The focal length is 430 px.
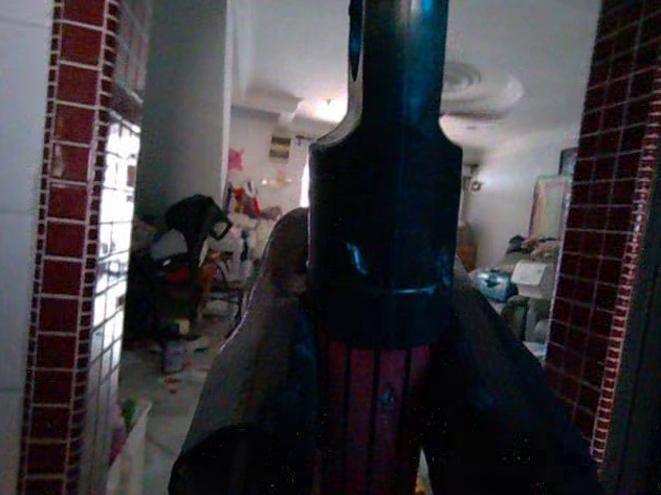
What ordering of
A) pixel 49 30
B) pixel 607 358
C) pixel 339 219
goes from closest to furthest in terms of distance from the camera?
pixel 339 219
pixel 49 30
pixel 607 358

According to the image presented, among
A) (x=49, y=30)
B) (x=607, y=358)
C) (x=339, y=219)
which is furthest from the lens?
(x=607, y=358)

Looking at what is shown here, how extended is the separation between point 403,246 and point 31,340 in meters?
0.660

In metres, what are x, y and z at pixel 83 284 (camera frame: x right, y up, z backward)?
(-0.329, -0.049, -0.568)

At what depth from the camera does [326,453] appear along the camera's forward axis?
0.242 feet

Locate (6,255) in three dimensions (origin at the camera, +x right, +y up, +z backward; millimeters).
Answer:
(-417, -11, -551)

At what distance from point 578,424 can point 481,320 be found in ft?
3.066

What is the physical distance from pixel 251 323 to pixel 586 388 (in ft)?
3.049

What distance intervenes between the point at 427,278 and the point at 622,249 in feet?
2.726

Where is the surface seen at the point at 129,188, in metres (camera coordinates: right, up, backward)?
(-0.322, 0.094, -0.684)

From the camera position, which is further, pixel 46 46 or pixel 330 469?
pixel 46 46

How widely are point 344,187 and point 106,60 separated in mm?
608

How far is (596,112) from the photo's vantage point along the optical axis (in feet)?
2.590

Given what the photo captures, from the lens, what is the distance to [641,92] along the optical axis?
0.706 metres

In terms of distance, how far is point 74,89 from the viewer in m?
0.538

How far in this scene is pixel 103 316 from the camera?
0.623 metres

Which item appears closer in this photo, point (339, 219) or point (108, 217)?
point (339, 219)

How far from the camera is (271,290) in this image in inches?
2.77

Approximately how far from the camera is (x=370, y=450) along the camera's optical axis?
71mm

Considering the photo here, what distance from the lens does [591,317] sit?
0.802m

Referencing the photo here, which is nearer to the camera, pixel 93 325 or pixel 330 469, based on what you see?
pixel 330 469

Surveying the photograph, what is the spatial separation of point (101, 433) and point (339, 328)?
2.523 ft

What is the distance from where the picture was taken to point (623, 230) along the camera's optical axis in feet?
2.386
